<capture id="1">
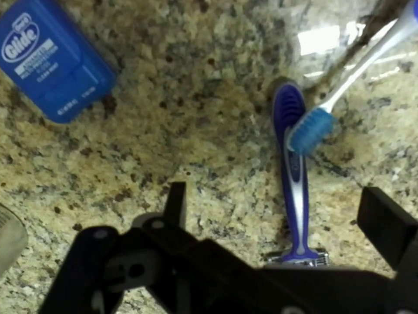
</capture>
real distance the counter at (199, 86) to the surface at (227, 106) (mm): 17
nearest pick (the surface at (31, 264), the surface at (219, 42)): surface at (219, 42)
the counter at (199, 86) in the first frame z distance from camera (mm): 163
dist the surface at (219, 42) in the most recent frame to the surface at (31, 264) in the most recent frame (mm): 208
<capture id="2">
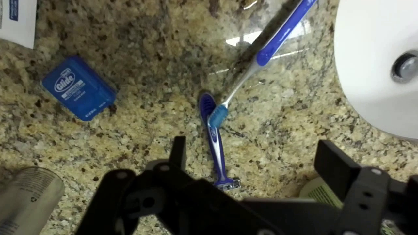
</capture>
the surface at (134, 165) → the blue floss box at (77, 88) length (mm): 104
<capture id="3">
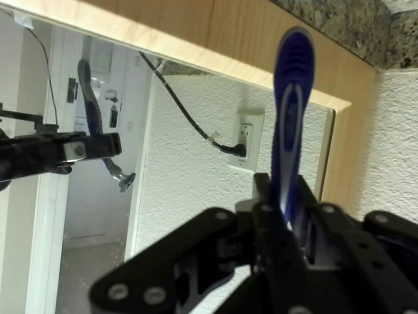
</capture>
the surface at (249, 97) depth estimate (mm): 604
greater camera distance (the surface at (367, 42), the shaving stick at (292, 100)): surface at (367, 42)
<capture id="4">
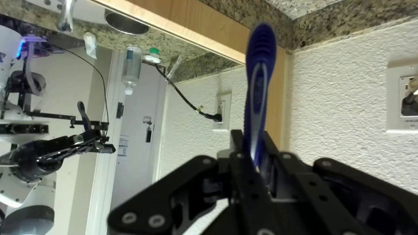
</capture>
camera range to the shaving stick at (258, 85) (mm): 133
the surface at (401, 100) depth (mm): 396
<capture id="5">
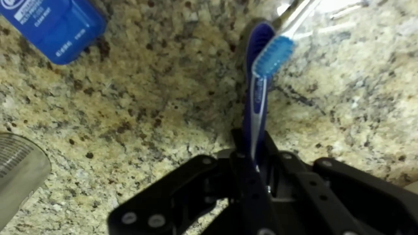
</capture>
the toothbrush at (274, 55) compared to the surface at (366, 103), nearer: toothbrush at (274, 55)
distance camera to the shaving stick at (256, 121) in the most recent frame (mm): 139
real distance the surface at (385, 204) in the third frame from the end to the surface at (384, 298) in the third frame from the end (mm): 409
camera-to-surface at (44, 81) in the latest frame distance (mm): 164
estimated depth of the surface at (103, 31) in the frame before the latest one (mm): 704
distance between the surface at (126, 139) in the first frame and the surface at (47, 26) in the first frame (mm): 66
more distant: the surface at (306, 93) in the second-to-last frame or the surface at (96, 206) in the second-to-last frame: surface at (96, 206) in the second-to-last frame
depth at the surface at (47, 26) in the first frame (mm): 140
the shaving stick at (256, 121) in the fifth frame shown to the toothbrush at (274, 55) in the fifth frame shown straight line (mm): 38
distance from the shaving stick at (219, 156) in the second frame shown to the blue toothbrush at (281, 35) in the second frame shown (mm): 126
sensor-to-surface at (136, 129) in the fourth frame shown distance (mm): 1902
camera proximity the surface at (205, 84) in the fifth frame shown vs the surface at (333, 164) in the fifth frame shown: surface at (333, 164) in the fifth frame shown
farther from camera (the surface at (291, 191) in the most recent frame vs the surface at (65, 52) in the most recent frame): surface at (65, 52) in the most recent frame
